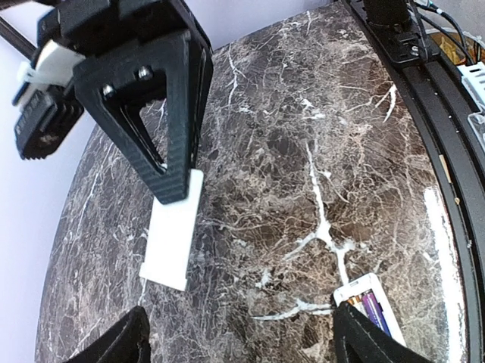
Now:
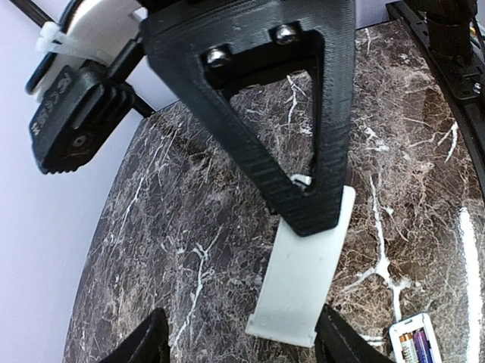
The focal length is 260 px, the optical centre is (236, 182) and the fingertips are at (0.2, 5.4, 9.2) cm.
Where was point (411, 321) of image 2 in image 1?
[357, 283]
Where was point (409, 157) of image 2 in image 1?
[346, 121]
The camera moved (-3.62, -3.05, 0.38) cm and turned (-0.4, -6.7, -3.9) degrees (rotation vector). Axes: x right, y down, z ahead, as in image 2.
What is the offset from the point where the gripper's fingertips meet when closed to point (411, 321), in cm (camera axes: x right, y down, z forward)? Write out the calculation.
Same point in image 1: (357, 283)
Lens distortion: too large to triangulate
Depth by eye ≈ 15.3 cm
Right of the camera ≈ 13.9 cm
Down from the camera ≈ 11.1 cm
Offset = (right, down, depth) - fingertips = (13.9, 11.1, 15.3) - (0.2, 5.4, 9.2) = (13.7, 5.7, 6.1) cm
Between the fingers? no
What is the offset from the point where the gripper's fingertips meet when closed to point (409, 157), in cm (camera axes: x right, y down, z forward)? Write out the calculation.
Same point in image 1: (346, 121)
Lens distortion: noticeable, but triangulation still works here
Without the rotation = (346, 121) rotated by (0.4, 6.7, 3.9) degrees = (388, 125)
Shift in y = 125 - 157 = -32 px
Pixels from centre = 125 - 182 = -57 px
Depth = (focal length * move down - pixels from centre * move ahead) / shift = (260 * (-3.05) - (-57) * 0.38) / (-32) = (-793 - (-21.66)) / (-32) = -771.34 / (-32) = 24.1 cm
Right of the camera ≈ 19.1 cm
Down from the camera ≈ -2.7 cm
Offset = (right, down, depth) - fingertips = (19.1, -2.7, 24.1) - (0.2, 5.4, 9.2) = (18.9, -8.1, 14.9) cm
Between the fingers? no
